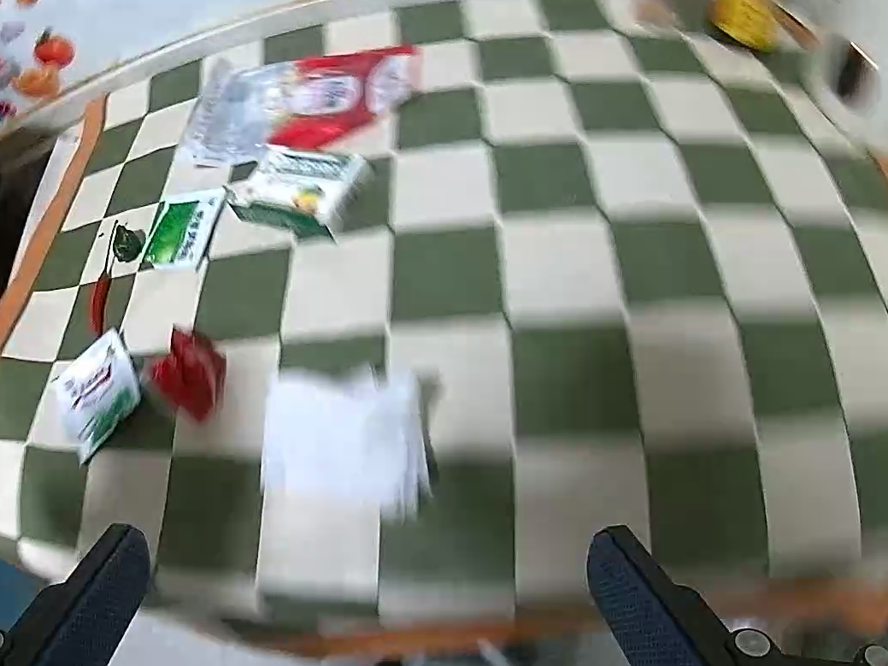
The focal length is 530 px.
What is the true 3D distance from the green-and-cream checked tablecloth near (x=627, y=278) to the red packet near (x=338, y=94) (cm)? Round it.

31 cm or so.

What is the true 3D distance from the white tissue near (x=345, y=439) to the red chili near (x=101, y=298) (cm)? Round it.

28 cm or so.

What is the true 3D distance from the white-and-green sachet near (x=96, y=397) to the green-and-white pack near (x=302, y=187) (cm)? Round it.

23 cm or so.

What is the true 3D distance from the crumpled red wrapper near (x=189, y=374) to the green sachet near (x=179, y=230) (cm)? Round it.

15 cm or so.

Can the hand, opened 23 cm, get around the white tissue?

Yes.

